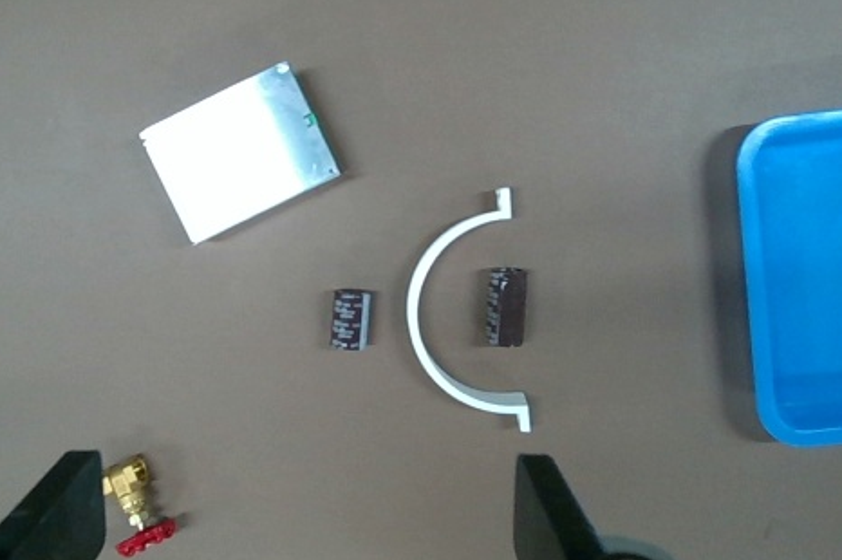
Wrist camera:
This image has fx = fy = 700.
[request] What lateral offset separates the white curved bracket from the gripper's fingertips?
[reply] Right 128 mm
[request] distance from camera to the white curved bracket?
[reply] About 574 mm
